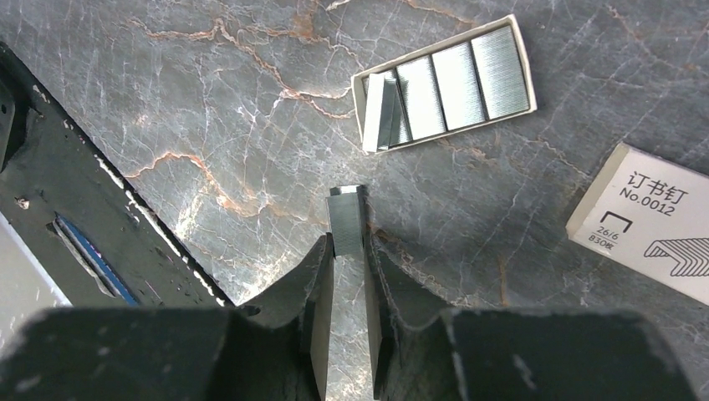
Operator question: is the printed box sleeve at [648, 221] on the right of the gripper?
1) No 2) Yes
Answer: 2
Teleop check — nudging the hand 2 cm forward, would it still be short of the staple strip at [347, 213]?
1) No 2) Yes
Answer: 1
